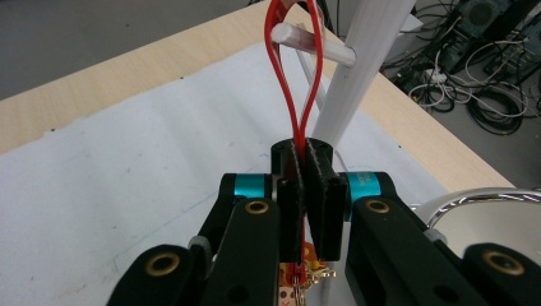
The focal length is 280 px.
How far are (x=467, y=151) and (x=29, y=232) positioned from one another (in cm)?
38.4

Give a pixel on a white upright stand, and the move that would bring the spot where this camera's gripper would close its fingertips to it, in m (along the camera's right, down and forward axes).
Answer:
[361, 60], offset (0.033, -0.048, 0.013)

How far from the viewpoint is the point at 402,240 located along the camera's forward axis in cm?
5.8

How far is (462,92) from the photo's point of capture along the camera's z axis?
3.921 feet

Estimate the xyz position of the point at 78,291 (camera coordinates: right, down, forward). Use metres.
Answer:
(-0.134, 0.097, 0.192)

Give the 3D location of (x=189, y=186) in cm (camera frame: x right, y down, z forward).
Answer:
(-6.8, 2.9, 23.5)

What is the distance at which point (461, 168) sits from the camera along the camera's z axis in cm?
25.7

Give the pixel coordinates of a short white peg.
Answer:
(334, 51)

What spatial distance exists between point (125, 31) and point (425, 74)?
135.4cm

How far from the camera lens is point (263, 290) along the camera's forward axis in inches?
1.83

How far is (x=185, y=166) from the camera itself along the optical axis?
244mm

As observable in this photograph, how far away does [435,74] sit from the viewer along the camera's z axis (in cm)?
119.1

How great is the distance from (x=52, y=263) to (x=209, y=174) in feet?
0.423

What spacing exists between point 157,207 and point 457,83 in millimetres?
1386

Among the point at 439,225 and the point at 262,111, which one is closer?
the point at 439,225

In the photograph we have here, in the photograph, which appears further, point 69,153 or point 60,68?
point 60,68

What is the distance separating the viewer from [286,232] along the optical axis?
3.23 inches

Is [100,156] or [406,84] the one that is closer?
[100,156]

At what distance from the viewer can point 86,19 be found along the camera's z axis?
4.188 ft
